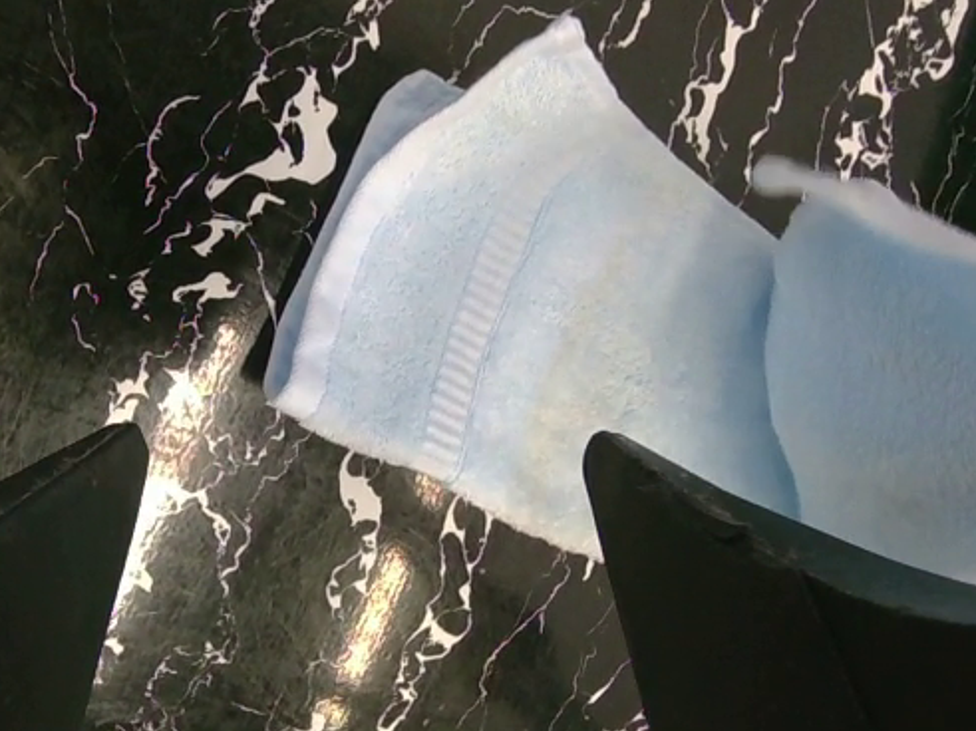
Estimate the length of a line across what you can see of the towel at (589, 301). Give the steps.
Physical size ≈ 17.6 cm
Edges: (491, 512), (663, 146)
Apparent size = √((663 - 491)² + (512 - 146)²) = 404 px
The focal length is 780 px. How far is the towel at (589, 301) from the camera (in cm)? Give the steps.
Depth = focal length · physical size / apparent size = 780 · 17.6 / 404 = 34.0 cm
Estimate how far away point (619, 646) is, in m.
0.382
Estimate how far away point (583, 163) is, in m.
0.321
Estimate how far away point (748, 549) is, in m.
0.089
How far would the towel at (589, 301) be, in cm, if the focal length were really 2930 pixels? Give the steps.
Depth = focal length · physical size / apparent size = 2930 · 17.6 / 404 = 127.6 cm
